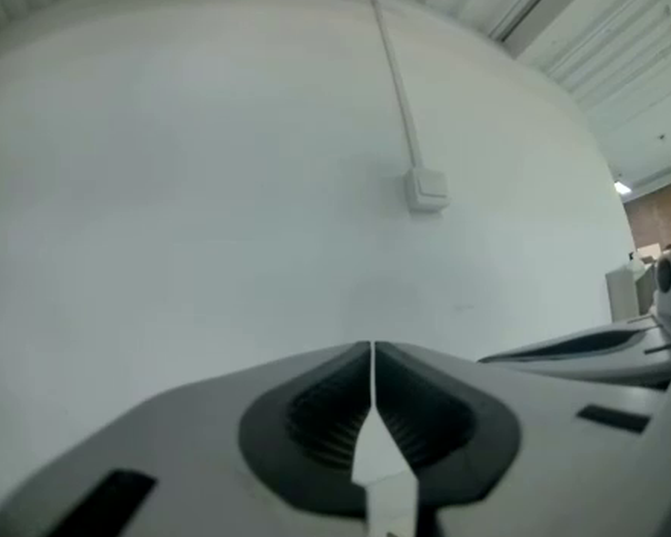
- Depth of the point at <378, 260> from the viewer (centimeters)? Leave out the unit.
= 43.0
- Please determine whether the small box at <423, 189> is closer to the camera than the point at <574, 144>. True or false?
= true
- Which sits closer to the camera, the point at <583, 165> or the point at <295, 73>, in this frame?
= point at <295, 73>
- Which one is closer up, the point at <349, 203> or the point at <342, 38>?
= point at <349, 203>
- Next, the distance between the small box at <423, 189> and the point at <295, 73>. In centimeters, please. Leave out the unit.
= 44.1
